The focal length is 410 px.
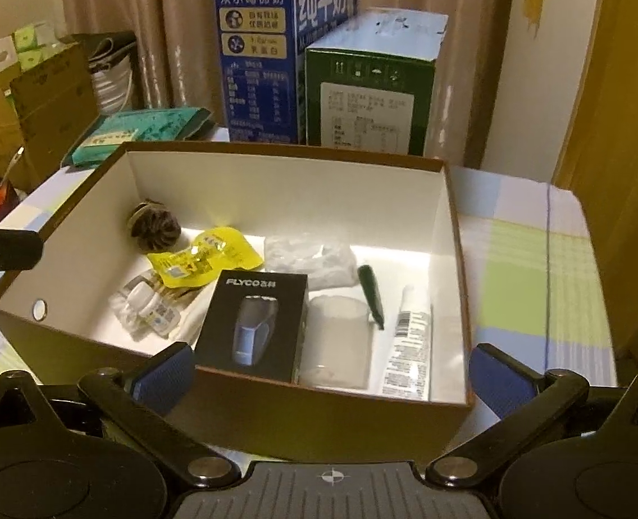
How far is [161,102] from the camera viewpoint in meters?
1.499

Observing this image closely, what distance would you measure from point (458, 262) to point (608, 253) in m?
0.473

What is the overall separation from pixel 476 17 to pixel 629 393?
1265 mm

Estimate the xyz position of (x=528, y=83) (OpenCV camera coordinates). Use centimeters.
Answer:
(43.1, -36.2, 73.6)

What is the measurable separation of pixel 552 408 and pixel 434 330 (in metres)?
0.271

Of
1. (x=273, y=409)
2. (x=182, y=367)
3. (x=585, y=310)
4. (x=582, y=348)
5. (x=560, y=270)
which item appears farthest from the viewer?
(x=560, y=270)

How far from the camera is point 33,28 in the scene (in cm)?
97.5

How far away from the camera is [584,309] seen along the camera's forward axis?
1.206 ft

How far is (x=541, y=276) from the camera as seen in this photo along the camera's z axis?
40.5 centimetres

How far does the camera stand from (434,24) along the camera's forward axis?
453mm

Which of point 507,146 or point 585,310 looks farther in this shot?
point 507,146

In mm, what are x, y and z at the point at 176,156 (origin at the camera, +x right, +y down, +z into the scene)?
(-146, -104, 402)

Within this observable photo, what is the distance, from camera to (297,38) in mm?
369

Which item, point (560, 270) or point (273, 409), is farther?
point (560, 270)

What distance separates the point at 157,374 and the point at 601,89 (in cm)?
56.5

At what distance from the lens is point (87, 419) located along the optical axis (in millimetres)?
79

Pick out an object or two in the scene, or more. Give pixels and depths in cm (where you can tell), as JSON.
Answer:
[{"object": "black FLYCO shaver box", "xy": [254, 323], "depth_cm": 31.6}, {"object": "green carton", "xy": [372, 81], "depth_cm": 35.5}, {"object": "white tube", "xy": [409, 339], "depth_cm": 33.1}, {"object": "yellow snack packet", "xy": [203, 256], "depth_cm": 40.1}, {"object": "clear cup", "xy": [336, 339]}, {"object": "green pen", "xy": [369, 287], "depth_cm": 38.2}]

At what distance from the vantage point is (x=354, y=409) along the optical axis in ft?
0.668
